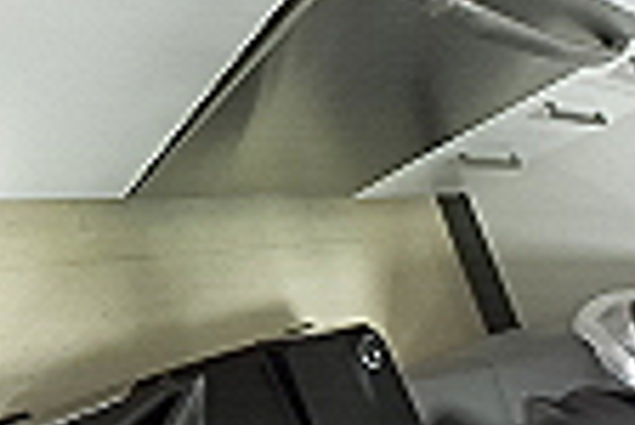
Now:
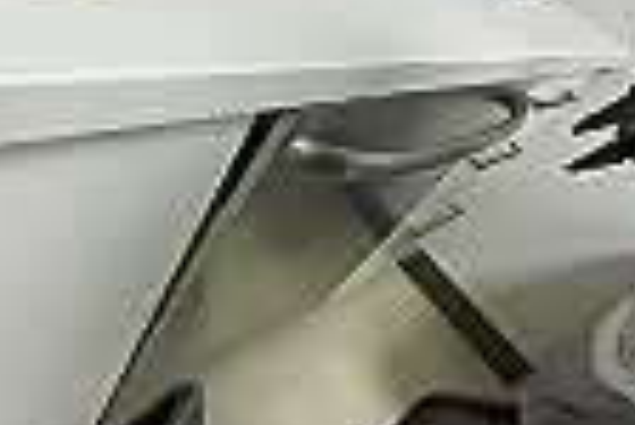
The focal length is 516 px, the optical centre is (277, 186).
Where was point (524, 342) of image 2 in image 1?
[523, 304]
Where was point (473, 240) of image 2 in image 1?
[519, 199]
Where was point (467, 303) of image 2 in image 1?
[489, 259]
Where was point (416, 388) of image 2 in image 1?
[407, 301]
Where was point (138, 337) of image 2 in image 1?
[191, 114]
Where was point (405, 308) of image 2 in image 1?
[426, 238]
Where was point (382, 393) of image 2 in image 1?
[374, 292]
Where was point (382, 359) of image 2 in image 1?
[387, 267]
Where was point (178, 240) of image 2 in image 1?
[254, 18]
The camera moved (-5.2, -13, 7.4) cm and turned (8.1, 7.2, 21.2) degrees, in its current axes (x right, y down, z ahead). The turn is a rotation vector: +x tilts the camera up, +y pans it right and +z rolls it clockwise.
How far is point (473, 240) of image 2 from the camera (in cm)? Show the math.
In image 1: (519, 199)
Lens distortion: small
Corrected for the turn = (519, 199) rotated by (-8.1, -7.2, -21.2) degrees = (448, 195)
Disparity in y = 195 − 240 = -45 px
Pixels from centre = 195 − 186 = 9 px
Depth = (focal length × move down − pixels from centre × move ahead) / disparity = (516 × (-13) − 9 × 7.4) / (-45) = (-6708 − 66.6) / (-45) = -6774.6 / (-45) = 150.5 cm
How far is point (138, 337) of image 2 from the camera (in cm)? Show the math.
In image 1: (191, 114)
Lens distortion: small
Corrected for the turn = (191, 114) rotated by (-8.1, -7.2, -21.2) degrees = (117, 234)
Disparity in y = 234 − 337 = -103 px
Pixels from centre = 234 − 186 = 48 px
Depth = (focal length × move down − pixels from centre × move ahead) / disparity = (516 × (-13) − 48 × 7.4) / (-103) = (-6708 − 355.2) / (-103) = -7063.2 / (-103) = 68.6 cm
